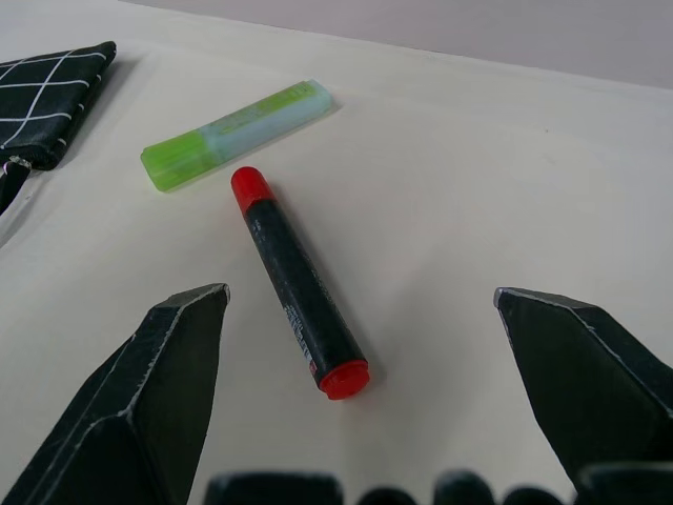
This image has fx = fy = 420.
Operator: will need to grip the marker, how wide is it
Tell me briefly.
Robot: 0.7 in or so.
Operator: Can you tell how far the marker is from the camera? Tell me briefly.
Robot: Estimated at 6.9 in.
